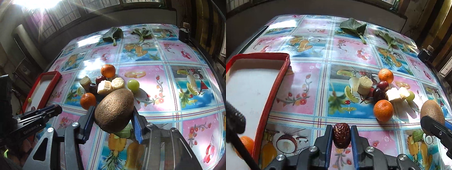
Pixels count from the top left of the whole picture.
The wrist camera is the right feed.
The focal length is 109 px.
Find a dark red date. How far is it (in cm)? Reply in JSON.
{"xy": [341, 135], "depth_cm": 11.1}
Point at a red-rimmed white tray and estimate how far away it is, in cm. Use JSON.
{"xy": [272, 94], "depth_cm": 14.4}
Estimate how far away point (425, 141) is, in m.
0.18
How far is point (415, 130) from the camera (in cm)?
18.5
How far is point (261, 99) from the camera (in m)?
0.16
